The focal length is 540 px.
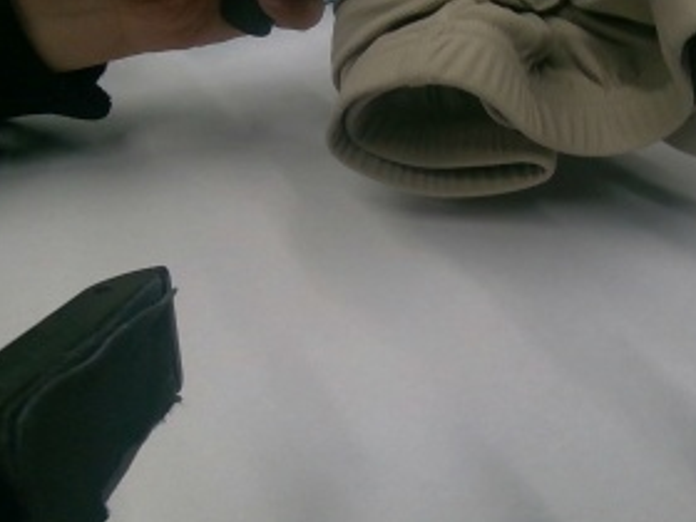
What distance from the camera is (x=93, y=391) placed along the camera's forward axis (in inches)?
2.79

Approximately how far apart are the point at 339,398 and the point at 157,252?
0.103 m

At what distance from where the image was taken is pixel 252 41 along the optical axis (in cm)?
38.0

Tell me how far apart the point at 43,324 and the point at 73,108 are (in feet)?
0.761

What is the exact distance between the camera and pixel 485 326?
168 millimetres

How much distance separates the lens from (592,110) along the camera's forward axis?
166 mm

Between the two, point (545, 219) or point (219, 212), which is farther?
point (219, 212)

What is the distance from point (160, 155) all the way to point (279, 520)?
198 millimetres

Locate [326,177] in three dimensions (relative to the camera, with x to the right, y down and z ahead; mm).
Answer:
(-9, -37, 242)

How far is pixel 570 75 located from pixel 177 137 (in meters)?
0.199

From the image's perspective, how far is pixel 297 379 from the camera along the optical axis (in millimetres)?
163

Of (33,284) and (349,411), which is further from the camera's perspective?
(33,284)

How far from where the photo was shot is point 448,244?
19.8 centimetres

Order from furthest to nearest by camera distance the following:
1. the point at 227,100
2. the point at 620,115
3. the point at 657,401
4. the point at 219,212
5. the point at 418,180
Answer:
the point at 227,100
the point at 219,212
the point at 418,180
the point at 620,115
the point at 657,401

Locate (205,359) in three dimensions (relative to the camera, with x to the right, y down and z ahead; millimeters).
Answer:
(-44, 31, 174)

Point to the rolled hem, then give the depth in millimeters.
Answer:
(453,137), 190 millimeters

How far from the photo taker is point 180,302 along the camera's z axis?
194 millimetres

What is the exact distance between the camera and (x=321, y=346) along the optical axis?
0.171 meters
